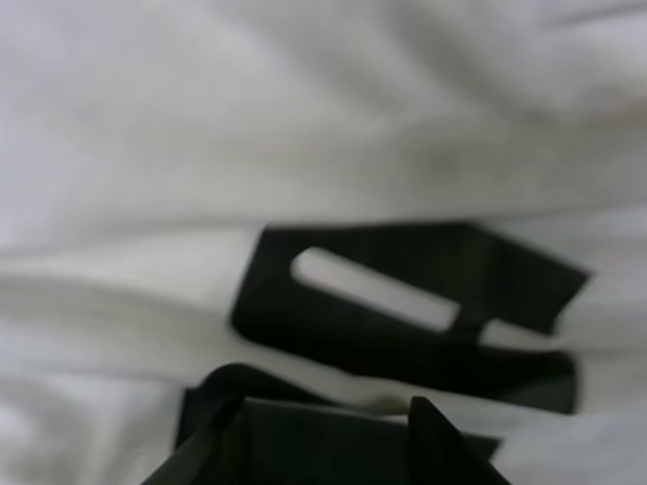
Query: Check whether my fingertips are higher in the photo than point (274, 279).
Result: No.
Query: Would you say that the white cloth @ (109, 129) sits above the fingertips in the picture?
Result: Yes.
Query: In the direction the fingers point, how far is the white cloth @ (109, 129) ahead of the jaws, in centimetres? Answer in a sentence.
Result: The along-axis distance from the fingertips to the white cloth @ (109, 129) works out to 2.4 centimetres.
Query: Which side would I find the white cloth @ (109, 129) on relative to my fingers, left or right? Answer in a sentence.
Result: In this image, the white cloth @ (109, 129) sits on the gripper's left.
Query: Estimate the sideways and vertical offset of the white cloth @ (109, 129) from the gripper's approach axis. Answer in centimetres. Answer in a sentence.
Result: To line the gripper up with the white cloth @ (109, 129) in its own frame, it should move 4.4 centimetres to the left and 5.4 centimetres up.
